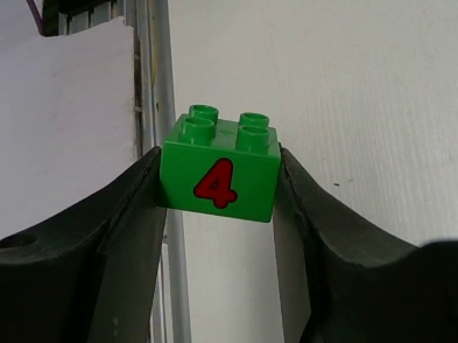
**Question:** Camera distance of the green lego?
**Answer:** 4.8 inches

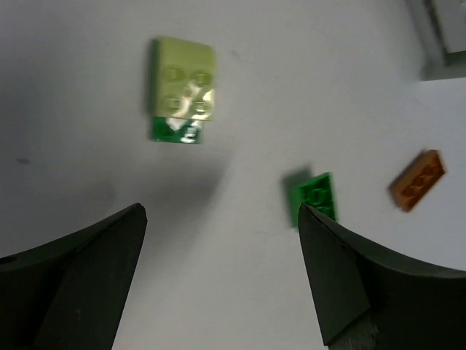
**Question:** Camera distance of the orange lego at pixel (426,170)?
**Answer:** 11.4 inches

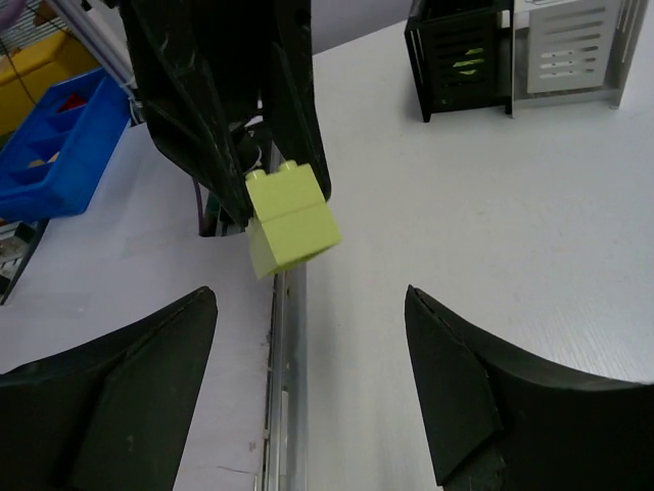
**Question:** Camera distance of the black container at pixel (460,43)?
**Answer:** 17.3 inches

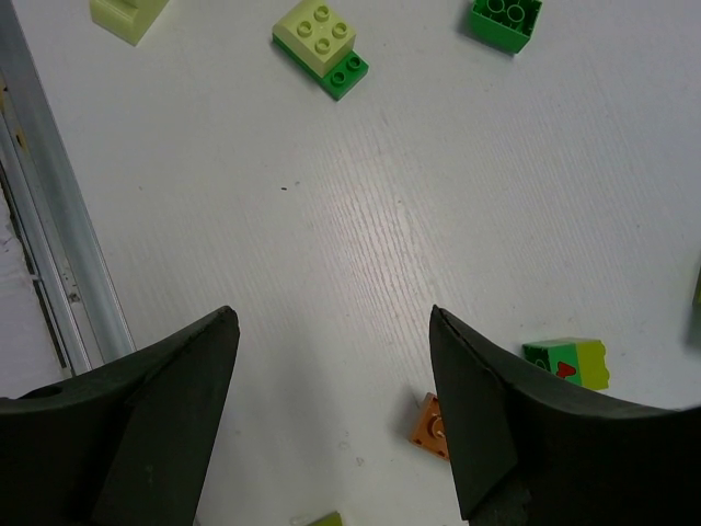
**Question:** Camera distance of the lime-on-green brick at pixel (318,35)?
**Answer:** 10.9 inches

